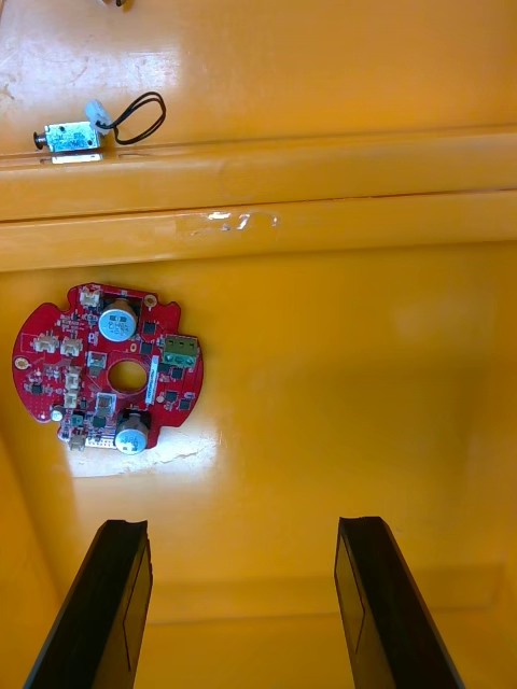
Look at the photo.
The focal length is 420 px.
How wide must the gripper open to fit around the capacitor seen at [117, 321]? 0.7 in.
